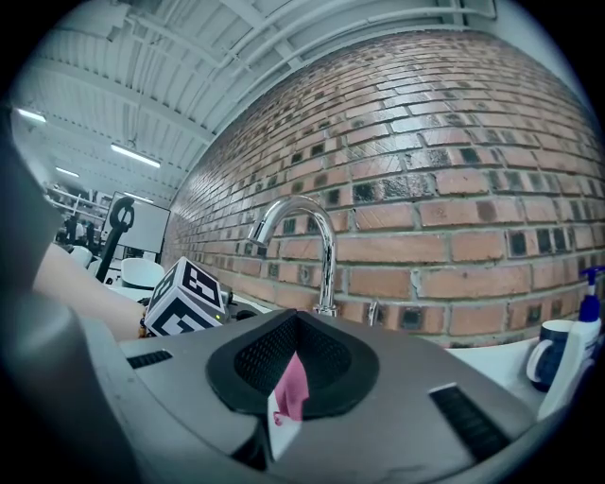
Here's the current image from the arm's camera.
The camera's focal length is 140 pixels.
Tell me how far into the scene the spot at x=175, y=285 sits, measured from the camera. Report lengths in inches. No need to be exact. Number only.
4
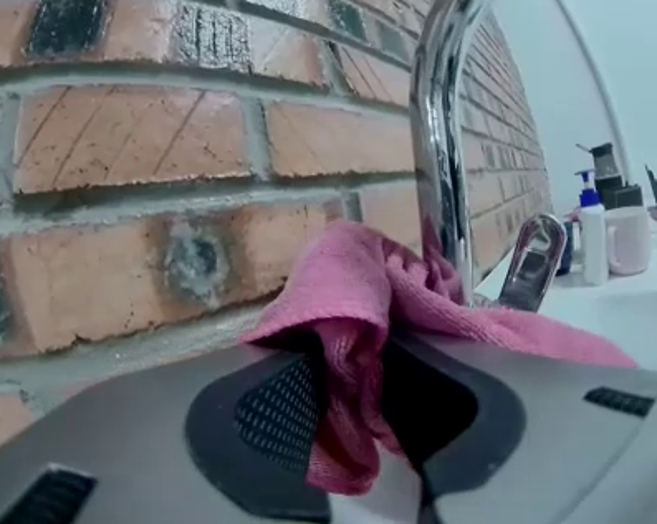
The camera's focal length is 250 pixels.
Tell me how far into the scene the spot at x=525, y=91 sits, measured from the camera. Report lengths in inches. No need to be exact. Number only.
34
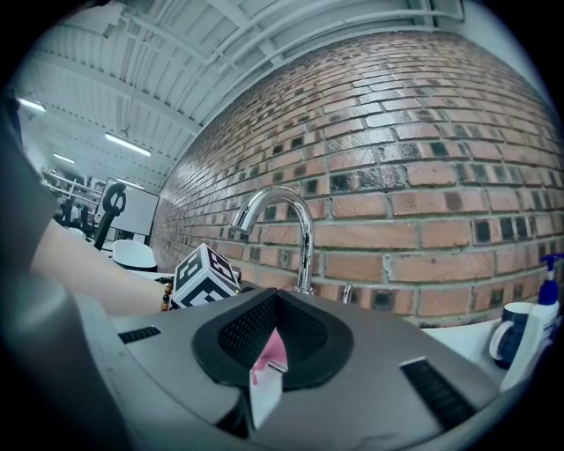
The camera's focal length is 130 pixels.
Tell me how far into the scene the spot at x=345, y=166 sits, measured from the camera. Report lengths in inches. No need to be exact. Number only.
11
